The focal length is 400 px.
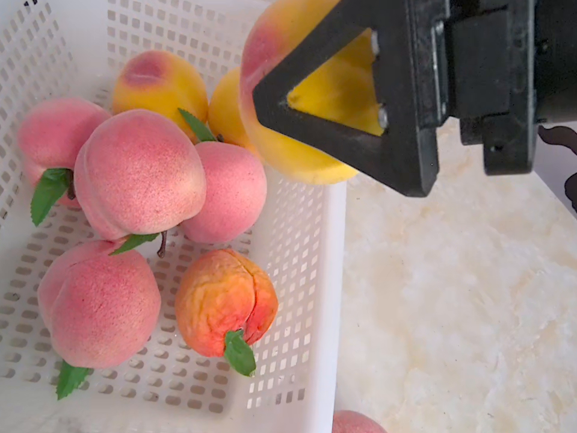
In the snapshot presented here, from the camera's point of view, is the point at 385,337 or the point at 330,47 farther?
the point at 385,337

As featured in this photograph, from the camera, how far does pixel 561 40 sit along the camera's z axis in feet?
0.407

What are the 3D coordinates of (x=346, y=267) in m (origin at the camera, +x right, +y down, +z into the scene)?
(0.057, 0.047, 0.391)

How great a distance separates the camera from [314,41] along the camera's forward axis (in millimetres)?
140

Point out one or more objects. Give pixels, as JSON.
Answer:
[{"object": "yellow peach", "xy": [291, 38]}]

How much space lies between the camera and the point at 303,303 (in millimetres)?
269

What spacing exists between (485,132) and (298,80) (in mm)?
66

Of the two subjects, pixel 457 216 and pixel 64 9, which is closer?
pixel 64 9

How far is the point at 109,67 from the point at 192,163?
201 mm

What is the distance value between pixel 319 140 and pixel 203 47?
0.879 feet

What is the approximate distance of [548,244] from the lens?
502 millimetres

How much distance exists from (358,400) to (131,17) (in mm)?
367

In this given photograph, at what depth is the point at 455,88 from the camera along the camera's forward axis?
0.396 ft

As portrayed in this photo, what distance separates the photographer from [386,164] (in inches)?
5.29

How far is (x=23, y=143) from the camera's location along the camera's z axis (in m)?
0.272

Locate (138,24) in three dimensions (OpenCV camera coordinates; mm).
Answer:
(-133, -159, 369)

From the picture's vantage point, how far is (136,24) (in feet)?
1.214

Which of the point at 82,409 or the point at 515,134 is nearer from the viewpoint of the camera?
the point at 515,134
